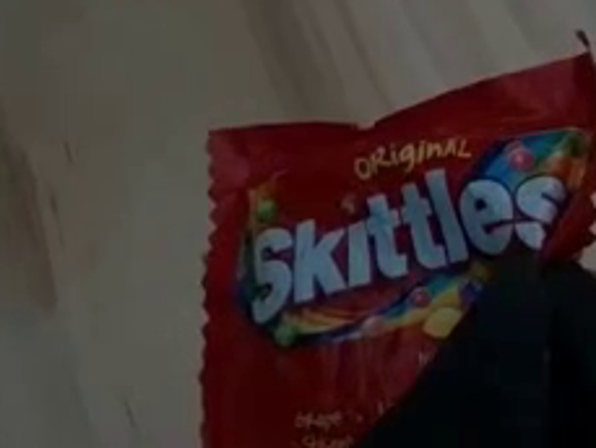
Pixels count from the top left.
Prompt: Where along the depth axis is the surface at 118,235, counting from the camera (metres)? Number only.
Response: 0.369

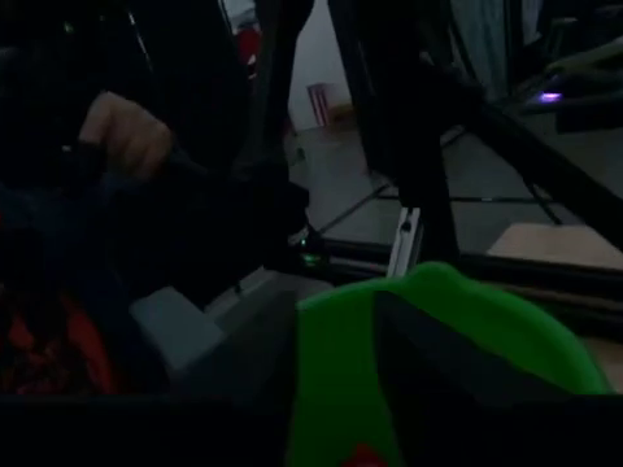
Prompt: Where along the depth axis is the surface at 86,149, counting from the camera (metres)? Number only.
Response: 0.399

